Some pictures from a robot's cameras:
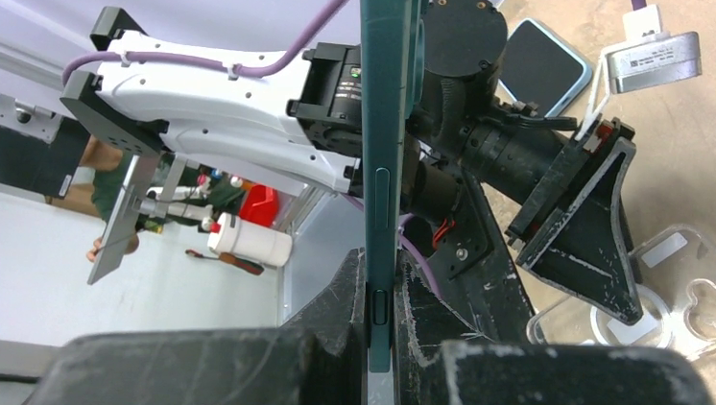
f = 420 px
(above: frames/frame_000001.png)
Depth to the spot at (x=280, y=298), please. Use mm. 927 millimetres
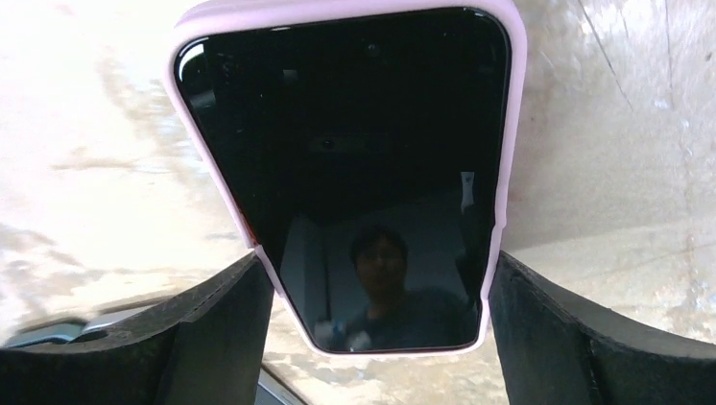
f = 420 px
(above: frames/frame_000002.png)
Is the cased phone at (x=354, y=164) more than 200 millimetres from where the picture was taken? no
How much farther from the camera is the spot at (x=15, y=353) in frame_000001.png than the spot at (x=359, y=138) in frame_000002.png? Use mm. 2065 millimetres
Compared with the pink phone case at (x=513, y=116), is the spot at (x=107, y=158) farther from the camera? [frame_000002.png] yes
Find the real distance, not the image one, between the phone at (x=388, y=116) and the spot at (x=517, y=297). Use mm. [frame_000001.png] 362 millimetres
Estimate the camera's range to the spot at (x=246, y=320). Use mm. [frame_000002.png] 113 millimetres
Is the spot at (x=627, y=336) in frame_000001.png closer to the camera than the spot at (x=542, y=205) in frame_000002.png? no
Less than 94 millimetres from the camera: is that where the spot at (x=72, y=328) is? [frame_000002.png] no
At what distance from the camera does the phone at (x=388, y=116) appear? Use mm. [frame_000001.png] 77 millimetres
